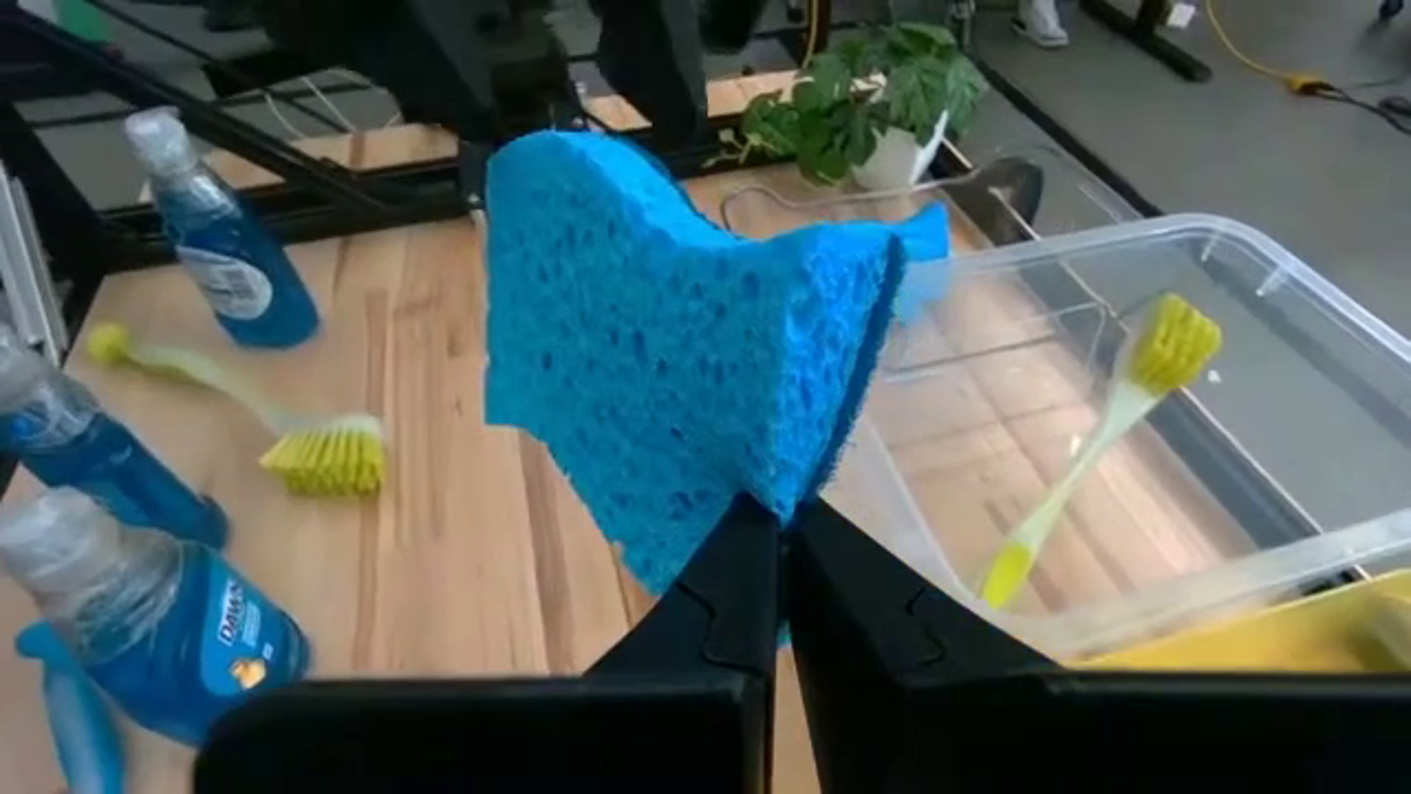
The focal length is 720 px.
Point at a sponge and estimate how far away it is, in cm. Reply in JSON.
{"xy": [673, 365], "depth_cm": 10.9}
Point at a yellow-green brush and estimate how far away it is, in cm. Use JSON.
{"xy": [1092, 455], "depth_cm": 38.1}
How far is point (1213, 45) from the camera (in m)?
2.762
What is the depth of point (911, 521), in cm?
25.9
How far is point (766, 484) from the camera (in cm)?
9.5
